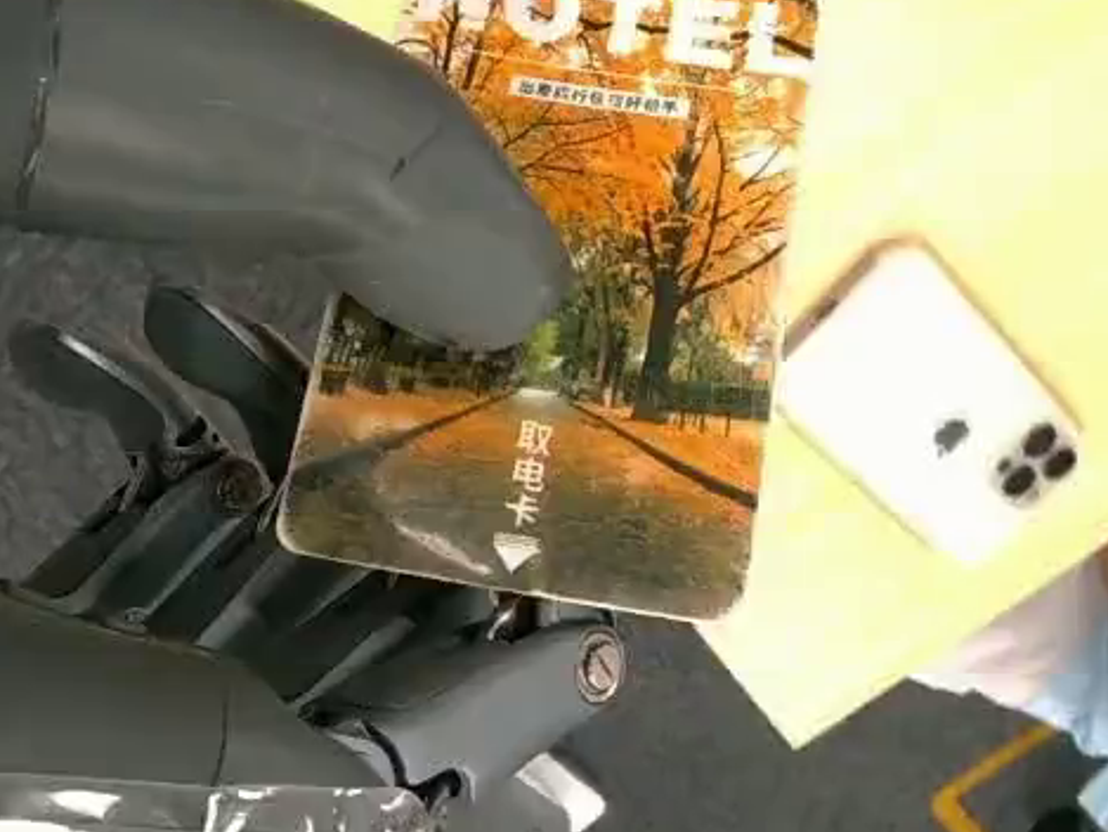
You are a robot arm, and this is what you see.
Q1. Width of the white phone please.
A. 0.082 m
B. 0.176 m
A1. A.

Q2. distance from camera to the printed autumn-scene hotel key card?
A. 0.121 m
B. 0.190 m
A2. A.

